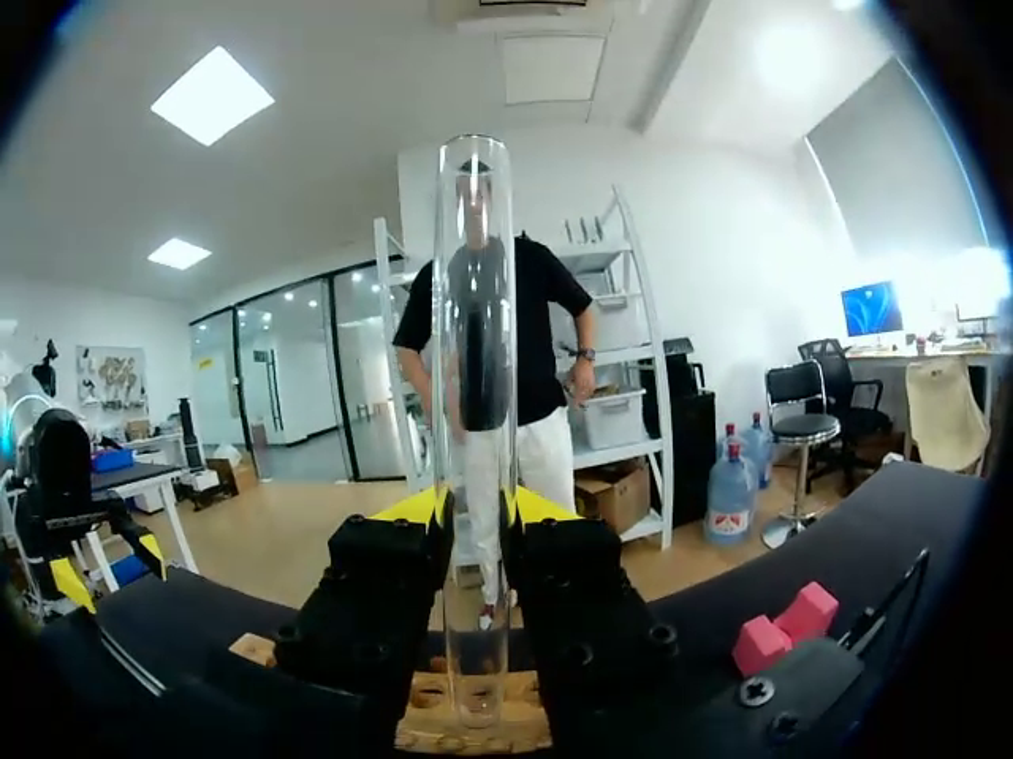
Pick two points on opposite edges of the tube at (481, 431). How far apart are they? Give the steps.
True size: about 2.4 cm
Edge pixels: (434, 432), (515, 431)
Size in the image = sqrt((515 - 434)^2 + (432 - 431)^2) = 81 px
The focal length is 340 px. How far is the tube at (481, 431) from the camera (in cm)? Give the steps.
Distance from the camera = focal length * true size / size in the image = 340 * 2.4 / 81 = 10.1 cm
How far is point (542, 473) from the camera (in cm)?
96.4
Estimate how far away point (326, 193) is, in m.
2.272
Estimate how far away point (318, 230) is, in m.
2.828
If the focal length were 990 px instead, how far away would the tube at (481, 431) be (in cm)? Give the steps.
Distance from the camera = focal length * true size / size in the image = 990 * 2.4 / 81 = 29.3 cm
